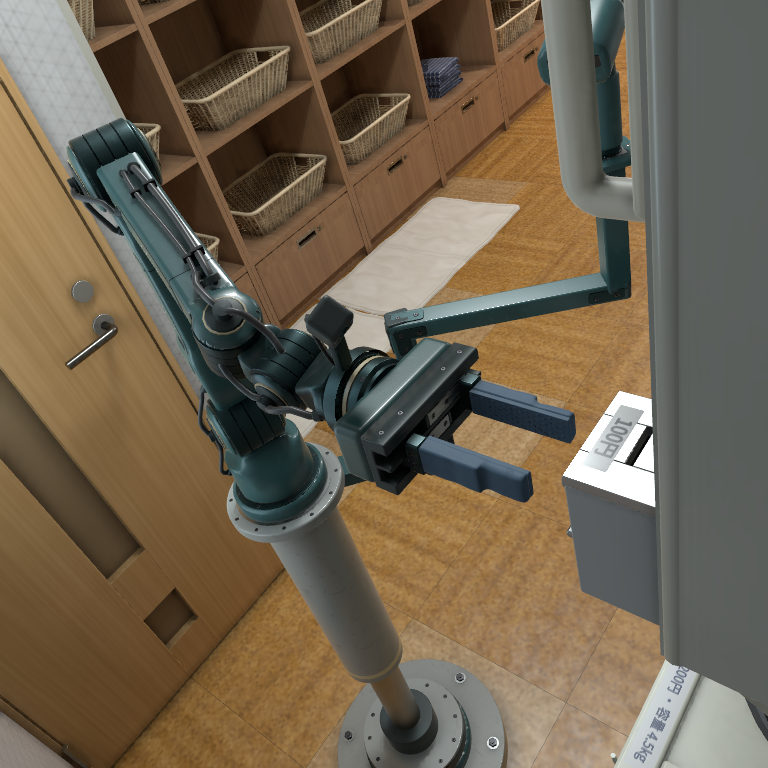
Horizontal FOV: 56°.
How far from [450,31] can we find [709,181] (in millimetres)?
4033

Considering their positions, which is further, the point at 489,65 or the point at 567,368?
the point at 489,65

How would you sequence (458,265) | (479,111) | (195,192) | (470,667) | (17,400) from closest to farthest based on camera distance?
(17,400) < (470,667) < (195,192) < (458,265) < (479,111)

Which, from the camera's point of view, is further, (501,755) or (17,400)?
(501,755)

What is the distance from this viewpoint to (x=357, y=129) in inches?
141.85

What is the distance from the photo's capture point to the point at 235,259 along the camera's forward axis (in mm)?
2830

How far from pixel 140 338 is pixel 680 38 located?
4.878 feet

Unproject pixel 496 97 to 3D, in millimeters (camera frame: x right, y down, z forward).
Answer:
(603, -1535, 3855)

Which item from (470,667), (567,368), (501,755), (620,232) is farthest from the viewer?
(567,368)

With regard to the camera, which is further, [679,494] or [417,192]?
[417,192]

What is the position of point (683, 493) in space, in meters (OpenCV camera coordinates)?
(0.131, 0.048, 0.314)

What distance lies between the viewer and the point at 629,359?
94.08 inches

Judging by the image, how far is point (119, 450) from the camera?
158.0 cm

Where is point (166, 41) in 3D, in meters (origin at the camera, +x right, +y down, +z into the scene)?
(-0.856, -1.347, 2.830)

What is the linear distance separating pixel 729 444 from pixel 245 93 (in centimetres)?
272.3

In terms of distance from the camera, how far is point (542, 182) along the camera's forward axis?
136.04 inches

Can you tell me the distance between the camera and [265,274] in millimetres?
2909

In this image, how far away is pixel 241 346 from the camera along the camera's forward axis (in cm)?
56.2

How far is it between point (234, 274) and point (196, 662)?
57.40 inches

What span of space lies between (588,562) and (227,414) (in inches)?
23.16

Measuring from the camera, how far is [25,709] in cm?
155.5

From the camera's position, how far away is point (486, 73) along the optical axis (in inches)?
147.06

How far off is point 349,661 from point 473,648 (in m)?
0.596
